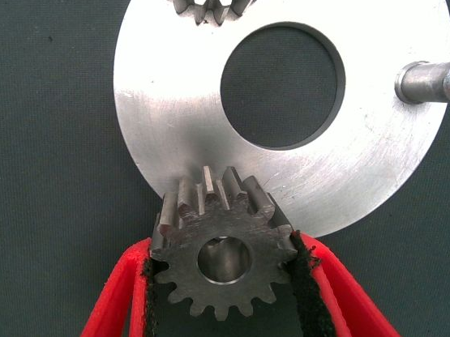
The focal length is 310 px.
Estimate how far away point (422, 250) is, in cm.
15.1
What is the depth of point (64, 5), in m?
0.123
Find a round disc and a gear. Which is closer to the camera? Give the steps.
Round disc: pixel (380, 22), depth ≈ 11.8 cm
Gear: pixel (221, 234), depth ≈ 8.4 cm
Depths: 8.4 < 11.8
Closer to the camera: gear
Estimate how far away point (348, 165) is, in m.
0.132
